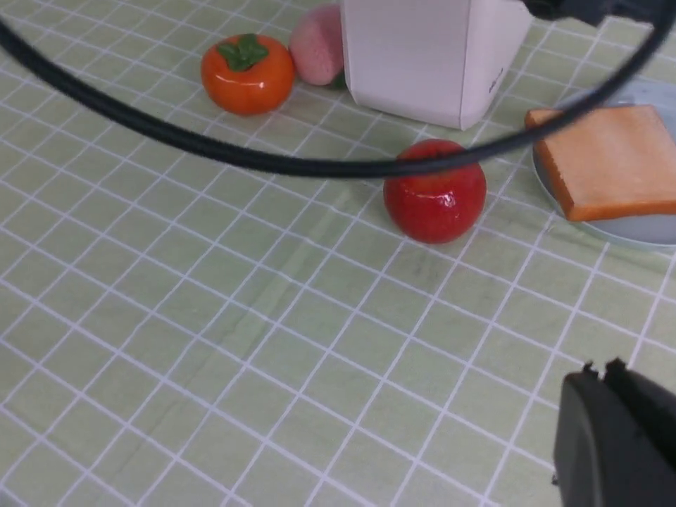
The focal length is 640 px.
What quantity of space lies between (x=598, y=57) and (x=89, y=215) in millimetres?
521

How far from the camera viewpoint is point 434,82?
0.54 m

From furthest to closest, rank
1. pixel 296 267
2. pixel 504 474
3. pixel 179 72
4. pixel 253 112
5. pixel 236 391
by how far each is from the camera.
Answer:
pixel 179 72 → pixel 253 112 → pixel 296 267 → pixel 236 391 → pixel 504 474

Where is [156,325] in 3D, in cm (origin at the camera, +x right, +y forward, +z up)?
(-14.5, 51.6, -5.8)

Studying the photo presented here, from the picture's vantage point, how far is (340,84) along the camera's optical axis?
661mm

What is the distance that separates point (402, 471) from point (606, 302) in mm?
200

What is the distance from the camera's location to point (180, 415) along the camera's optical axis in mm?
466

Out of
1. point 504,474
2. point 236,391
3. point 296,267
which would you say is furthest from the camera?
point 296,267

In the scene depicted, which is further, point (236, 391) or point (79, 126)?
point (79, 126)

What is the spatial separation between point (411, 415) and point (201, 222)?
26.0 cm

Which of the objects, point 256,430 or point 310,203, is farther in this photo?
point 310,203

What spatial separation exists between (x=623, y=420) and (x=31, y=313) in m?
0.53

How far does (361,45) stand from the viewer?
55.1 cm

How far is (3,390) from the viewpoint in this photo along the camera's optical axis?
0.50 meters

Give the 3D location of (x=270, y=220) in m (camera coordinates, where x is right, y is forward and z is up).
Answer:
(-0.060, 0.567, 0.029)

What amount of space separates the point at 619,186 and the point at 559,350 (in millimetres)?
136

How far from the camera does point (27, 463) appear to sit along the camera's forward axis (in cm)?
45.9

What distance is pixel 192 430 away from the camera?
0.46m

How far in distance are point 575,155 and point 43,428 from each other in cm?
45.6

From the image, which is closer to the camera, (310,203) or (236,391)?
(236,391)

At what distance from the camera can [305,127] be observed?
63.3 centimetres

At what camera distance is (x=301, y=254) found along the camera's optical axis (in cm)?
54.0

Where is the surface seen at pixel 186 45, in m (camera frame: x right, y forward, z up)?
(-0.172, 0.734, 0.236)
